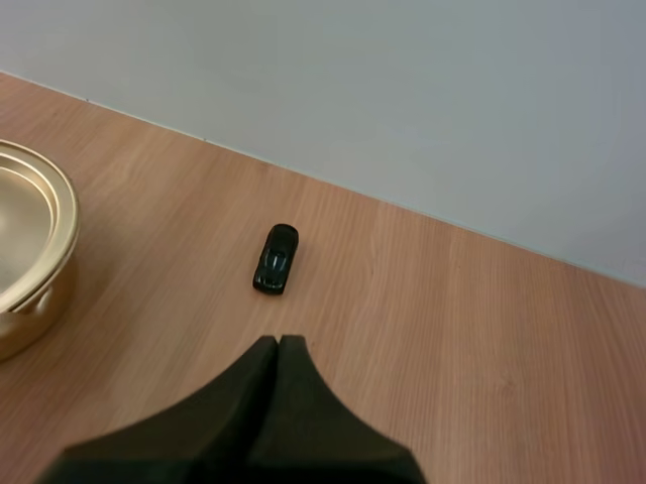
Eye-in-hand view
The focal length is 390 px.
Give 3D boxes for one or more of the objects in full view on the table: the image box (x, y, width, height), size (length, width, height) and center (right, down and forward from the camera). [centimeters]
black toy car: [253, 224, 46, 70], [6.3, 2.7, 2.0], [-4.0, 1.7, 34.1] cm

